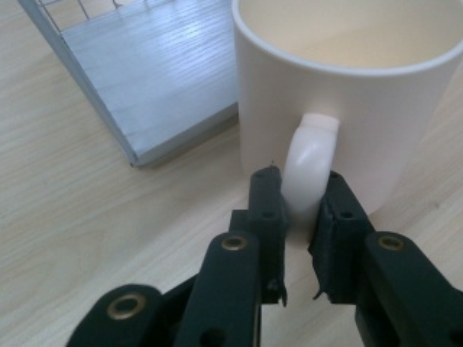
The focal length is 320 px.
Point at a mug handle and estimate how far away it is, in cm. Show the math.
Location: (313, 142)
Opposite edges: (284, 174), (326, 184)
Apparent size = sqrt((326 - 284)^2 + (184 - 174)^2) = 43 px
True size: about 1.2 cm
Depth = focal length * true size / apparent size = 320 * 1.2 / 43 = 8.9 cm
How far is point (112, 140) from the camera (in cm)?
21.7
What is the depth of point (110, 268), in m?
0.173
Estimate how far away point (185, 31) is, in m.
0.255
